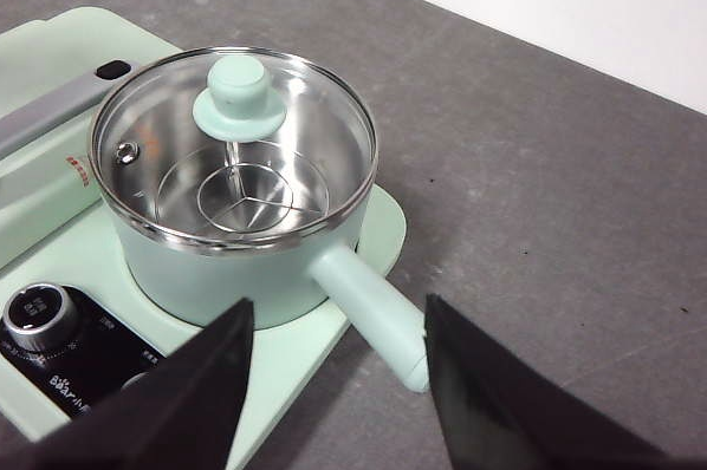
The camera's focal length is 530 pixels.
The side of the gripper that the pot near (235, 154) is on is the left.
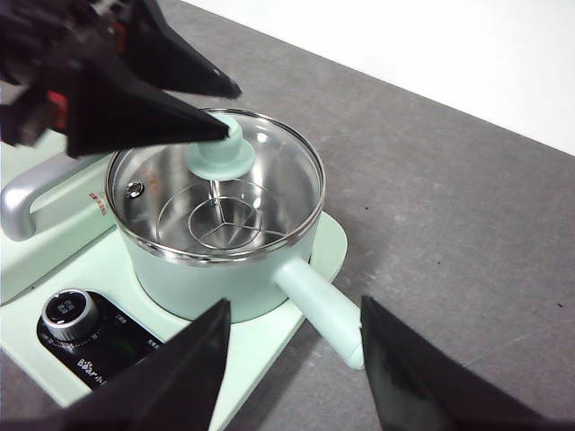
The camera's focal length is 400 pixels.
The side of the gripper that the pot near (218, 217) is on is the left.
